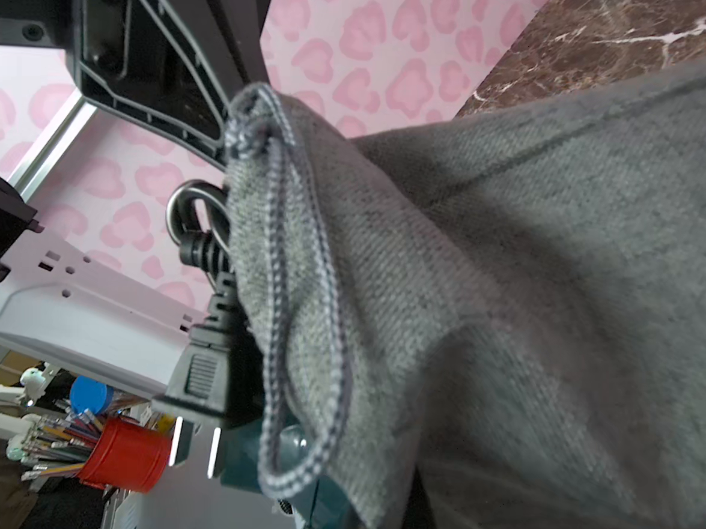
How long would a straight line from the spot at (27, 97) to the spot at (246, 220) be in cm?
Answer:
62.1 centimeters.
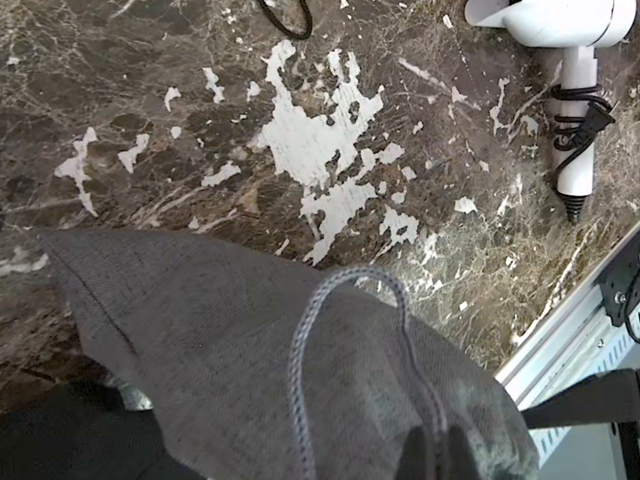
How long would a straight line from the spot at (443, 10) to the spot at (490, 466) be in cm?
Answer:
33.7 centimeters.
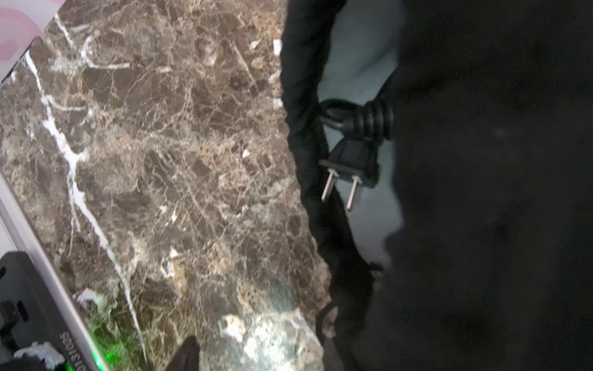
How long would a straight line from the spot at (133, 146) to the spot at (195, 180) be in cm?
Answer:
5.7 centimeters.
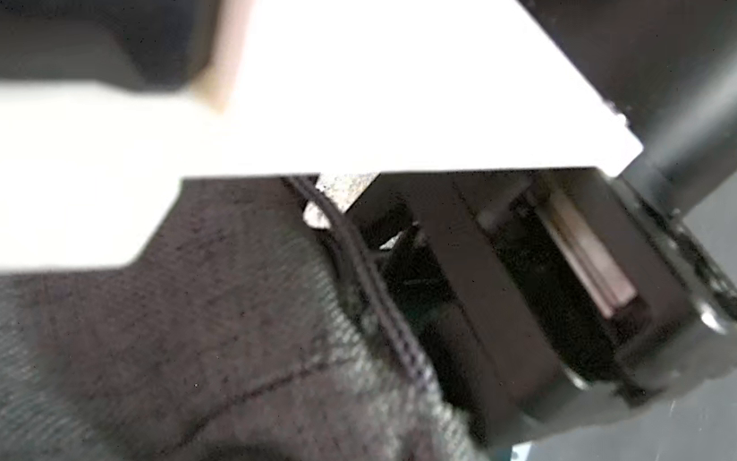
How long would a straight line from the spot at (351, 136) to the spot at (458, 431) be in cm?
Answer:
4.3 centimeters.
